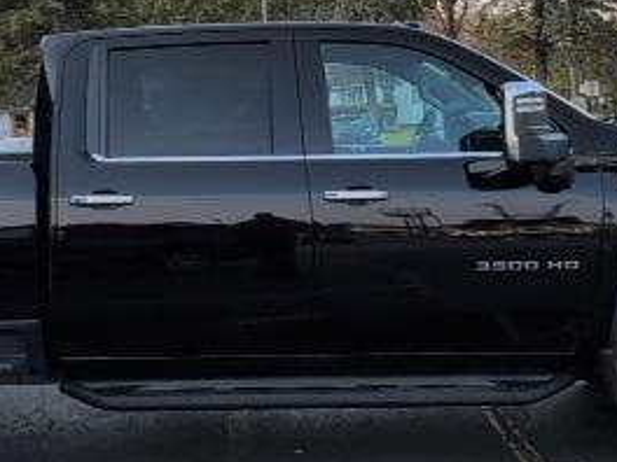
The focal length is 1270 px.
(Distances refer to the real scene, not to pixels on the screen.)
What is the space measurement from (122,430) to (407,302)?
2.08 metres

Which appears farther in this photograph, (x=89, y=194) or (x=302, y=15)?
(x=302, y=15)

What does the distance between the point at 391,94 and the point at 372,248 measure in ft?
2.38

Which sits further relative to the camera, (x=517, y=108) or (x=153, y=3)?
(x=153, y=3)

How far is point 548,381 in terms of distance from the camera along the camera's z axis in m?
5.57

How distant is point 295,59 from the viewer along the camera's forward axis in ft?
18.5

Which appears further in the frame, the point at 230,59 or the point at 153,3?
the point at 153,3

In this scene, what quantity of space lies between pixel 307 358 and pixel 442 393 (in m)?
0.59

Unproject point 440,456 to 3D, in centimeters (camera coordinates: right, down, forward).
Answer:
(63, 107, 615)

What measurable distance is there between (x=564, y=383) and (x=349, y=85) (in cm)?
160

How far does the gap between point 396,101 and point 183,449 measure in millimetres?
2084

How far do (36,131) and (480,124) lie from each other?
6.39 ft

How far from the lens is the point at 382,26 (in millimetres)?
5628

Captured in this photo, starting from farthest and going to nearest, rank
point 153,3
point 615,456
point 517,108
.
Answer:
1. point 153,3
2. point 615,456
3. point 517,108

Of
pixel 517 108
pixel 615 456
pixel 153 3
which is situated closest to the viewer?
pixel 517 108

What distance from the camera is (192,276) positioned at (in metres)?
5.42

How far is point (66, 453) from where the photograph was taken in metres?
6.37

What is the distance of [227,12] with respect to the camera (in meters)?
60.6

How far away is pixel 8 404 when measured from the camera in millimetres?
7451

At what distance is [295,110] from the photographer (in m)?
5.57

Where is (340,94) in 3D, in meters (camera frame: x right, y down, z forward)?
(0.14, -0.60, 5.60)

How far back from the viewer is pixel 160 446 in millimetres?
6427

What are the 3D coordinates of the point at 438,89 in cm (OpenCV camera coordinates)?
(56, -62, 560)
